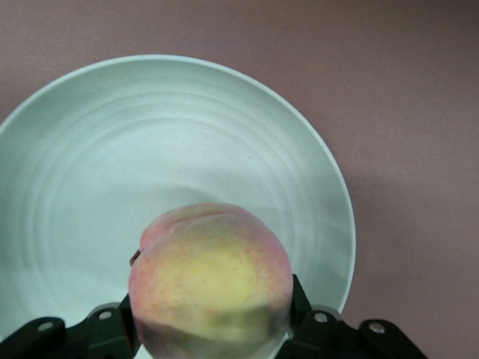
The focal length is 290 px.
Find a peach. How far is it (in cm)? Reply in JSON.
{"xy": [210, 286], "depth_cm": 11.0}
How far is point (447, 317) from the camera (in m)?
0.211
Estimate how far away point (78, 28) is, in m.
0.176
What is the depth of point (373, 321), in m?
0.106
